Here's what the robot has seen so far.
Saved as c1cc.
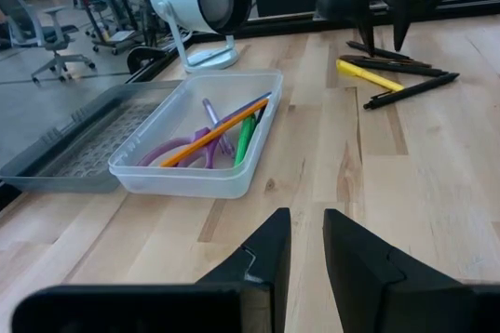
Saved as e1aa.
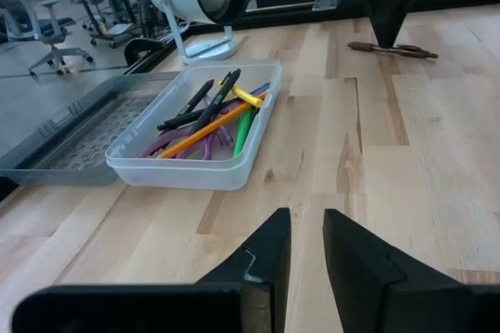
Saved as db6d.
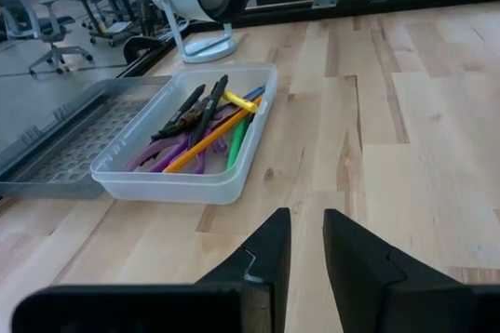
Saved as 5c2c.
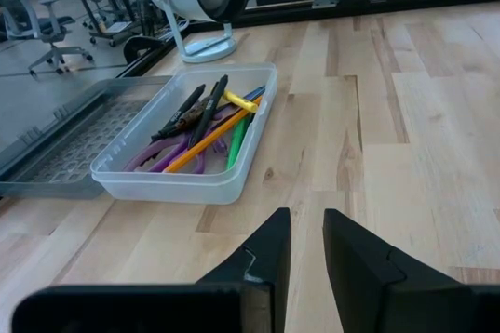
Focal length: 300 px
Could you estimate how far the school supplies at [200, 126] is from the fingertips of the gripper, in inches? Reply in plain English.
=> My estimate: 8.8 inches.
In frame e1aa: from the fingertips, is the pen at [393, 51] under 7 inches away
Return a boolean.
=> False
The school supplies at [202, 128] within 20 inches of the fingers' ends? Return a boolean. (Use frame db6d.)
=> True
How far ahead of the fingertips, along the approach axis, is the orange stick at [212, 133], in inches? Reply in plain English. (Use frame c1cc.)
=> 8.3 inches or so.
